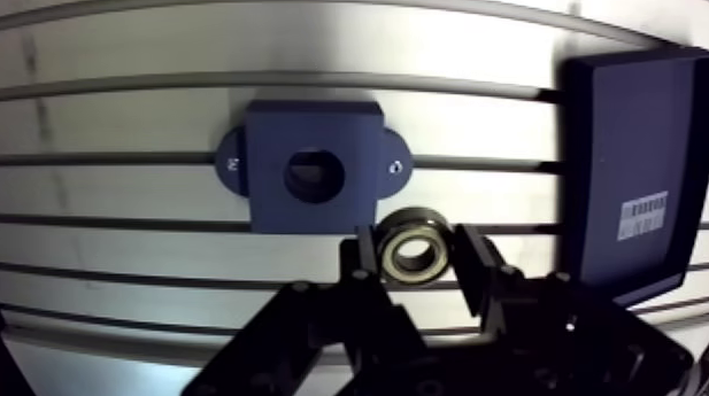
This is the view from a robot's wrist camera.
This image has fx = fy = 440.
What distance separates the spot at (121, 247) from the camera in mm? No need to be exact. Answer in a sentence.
In camera coordinates, the spot at (121, 247) has a depth of 288 mm.
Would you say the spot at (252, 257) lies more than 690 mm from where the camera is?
no
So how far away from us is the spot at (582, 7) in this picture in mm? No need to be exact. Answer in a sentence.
In camera coordinates, the spot at (582, 7) has a depth of 231 mm.
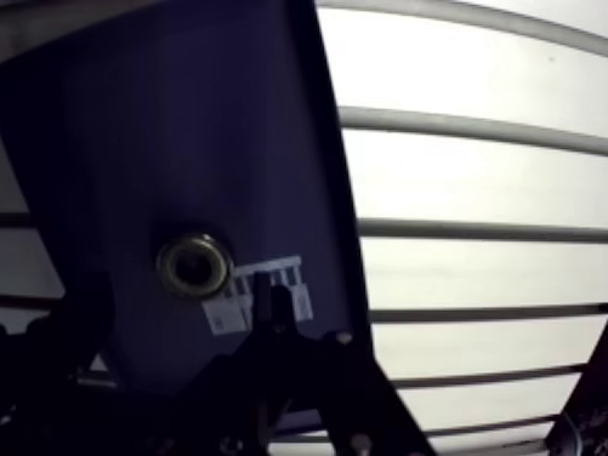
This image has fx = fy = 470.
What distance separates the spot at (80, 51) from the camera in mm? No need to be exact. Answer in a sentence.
In camera coordinates, the spot at (80, 51) has a depth of 160 mm.
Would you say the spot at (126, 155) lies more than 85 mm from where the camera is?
yes
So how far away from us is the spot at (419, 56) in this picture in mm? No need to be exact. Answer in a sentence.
In camera coordinates, the spot at (419, 56) has a depth of 179 mm.
